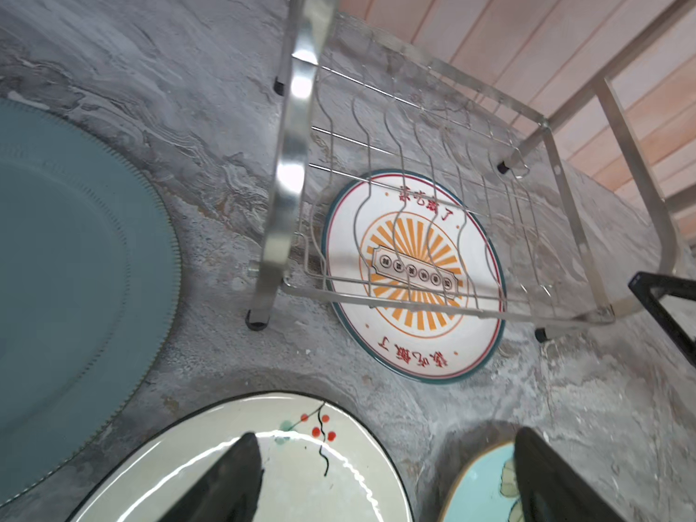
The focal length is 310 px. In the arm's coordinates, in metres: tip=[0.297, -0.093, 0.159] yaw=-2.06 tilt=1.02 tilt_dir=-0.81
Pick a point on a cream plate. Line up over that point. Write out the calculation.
Cream plate: at (286, 464)
Spot straight below the gripper: (291, 442)
Gap right in the image: about -0.001 m
Gap up in the image: about -0.011 m
Image right, in the arm's axes = (cos(yaw), sin(yaw)) = (cos(-2.06), sin(-2.06)) = (-0.470, -0.883)
Image up, in the arm's axes = (-sin(yaw), cos(yaw)) = (0.883, -0.470)
Move = gap right * image right + gap up * image up = -0.001 * (-0.470, -0.883) + (-0.011) * (0.883, -0.470) = (-0.009, 0.006) m
Target = tip + move = (0.297, -0.093) + (-0.009, 0.006) = (0.288, -0.087) m
Distance to move = sqrt((-0.009)^2 + 0.006^2) = 0.011 m
Lined up before the move (within 0.02 m)? 0.011 < 0.02, so yes
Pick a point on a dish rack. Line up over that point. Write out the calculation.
Dish rack: at (286, 172)
Spot straight below the gripper: (291, 442)
Gap right in the image: about -0.041 m
Gap up in the image: about 0.092 m
Image right, in the arm's axes = (cos(yaw), sin(yaw)) = (cos(-2.06), sin(-2.06)) = (-0.470, -0.883)
Image up, in the arm's axes = (-sin(yaw), cos(yaw)) = (0.883, -0.470)
Move = gap right * image right + gap up * image up = -0.041 * (-0.470, -0.883) + 0.092 * (0.883, -0.470) = (0.101, -0.007) m
Target = tip + move = (0.297, -0.093) + (0.101, -0.007) = (0.398, -0.100) m
Distance to move = sqrt(0.101^2 + (-0.007)^2) = 0.101 m
Lined up before the move (within 0.02 m)? 0.101 >= 0.02, so no
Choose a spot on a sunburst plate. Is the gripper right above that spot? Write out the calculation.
Sunburst plate: at (413, 273)
Spot straight below the gripper: (291, 442)
Gap right in the image: about 0.102 m
Gap up in the image: about 0.137 m
Image right, in the arm's axes = (cos(yaw), sin(yaw)) = (cos(-2.06), sin(-2.06)) = (-0.470, -0.883)
Image up, in the arm's axes = (-sin(yaw), cos(yaw)) = (0.883, -0.470)
Move = gap right * image right + gap up * image up = 0.102 * (-0.470, -0.883) + 0.137 * (0.883, -0.470) = (0.073, -0.154) m
Target = tip + move = (0.297, -0.093) + (0.073, -0.154) = (0.370, -0.247) m
Distance to move = sqrt(0.073^2 + (-0.154)^2) = 0.170 m
Lined up (within 0.02 m)? 0.170 >= 0.02, so no
